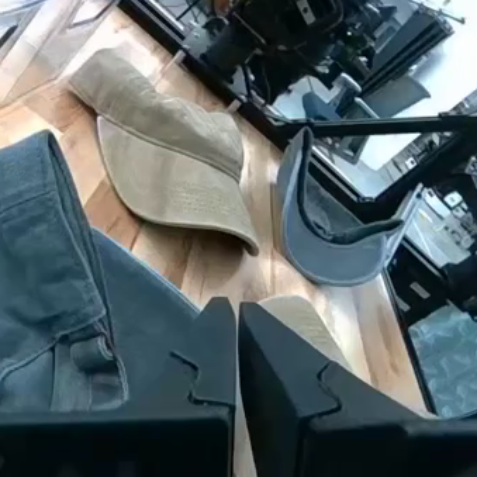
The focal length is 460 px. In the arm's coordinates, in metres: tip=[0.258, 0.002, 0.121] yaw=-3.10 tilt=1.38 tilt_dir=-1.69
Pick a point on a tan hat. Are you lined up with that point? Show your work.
Tan hat: at (169, 142)
Going straight down, the gripper lands: below the picture
Gap right in the picture ≈ 0.015 m
Gap up in the picture ≈ 0.322 m
Picture right, in the arm's axes = (cos(yaw), sin(yaw)) = (cos(-3.10), sin(-3.10)) = (-0.999, -0.042)
Picture up, in the arm's axes = (-sin(yaw), cos(yaw)) = (0.042, -0.999)
Move = gap right × picture right + gap up × picture up = 0.015 × (-0.999, -0.042) + 0.322 × (0.042, -0.999) = (-0.001, -0.322) m
Goal = tip + move = (0.258, 0.002) + (-0.001, -0.322) = (0.257, -0.320) m
Length of the move = √((-0.001)² + (-0.322)²) = 0.322 m
Lined up (within 0.02 m)? 0.322 ≥ 0.02, so no
